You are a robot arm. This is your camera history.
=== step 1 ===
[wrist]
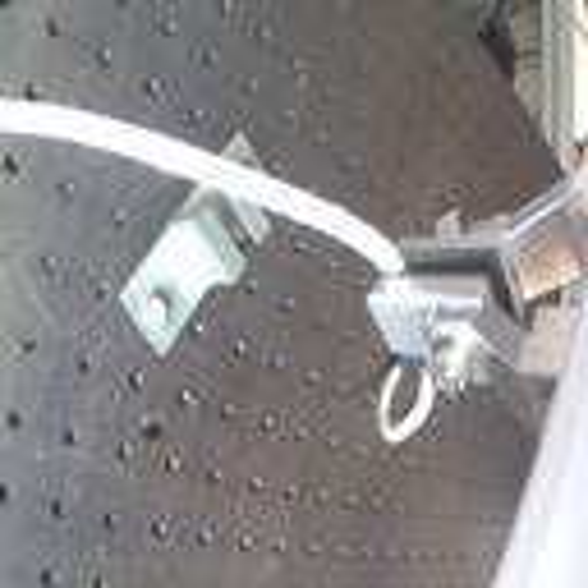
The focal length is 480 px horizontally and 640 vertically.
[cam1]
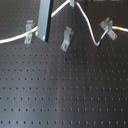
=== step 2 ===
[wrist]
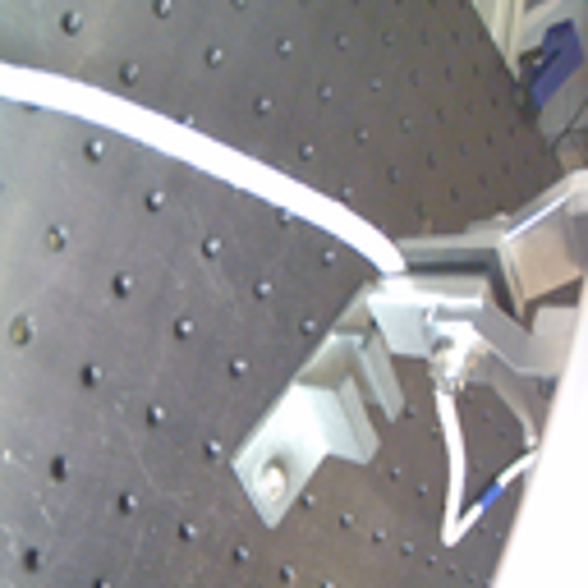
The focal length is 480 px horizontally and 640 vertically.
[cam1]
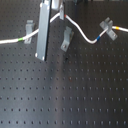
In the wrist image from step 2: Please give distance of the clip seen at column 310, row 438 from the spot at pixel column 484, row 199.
~17.2 centimeters
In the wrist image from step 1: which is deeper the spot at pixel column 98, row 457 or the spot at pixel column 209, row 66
The spot at pixel column 209, row 66
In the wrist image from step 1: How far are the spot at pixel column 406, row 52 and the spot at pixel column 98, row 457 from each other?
~28.2 centimeters
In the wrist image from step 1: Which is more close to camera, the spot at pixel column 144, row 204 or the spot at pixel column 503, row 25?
The spot at pixel column 144, row 204
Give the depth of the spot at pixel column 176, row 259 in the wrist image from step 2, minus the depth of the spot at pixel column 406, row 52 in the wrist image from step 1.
-16.2 centimeters
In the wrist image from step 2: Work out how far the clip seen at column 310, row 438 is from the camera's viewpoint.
~19.3 centimeters
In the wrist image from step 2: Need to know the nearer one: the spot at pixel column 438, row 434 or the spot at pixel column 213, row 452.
The spot at pixel column 213, row 452
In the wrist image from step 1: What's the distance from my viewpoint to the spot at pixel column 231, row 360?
~23.8 centimeters
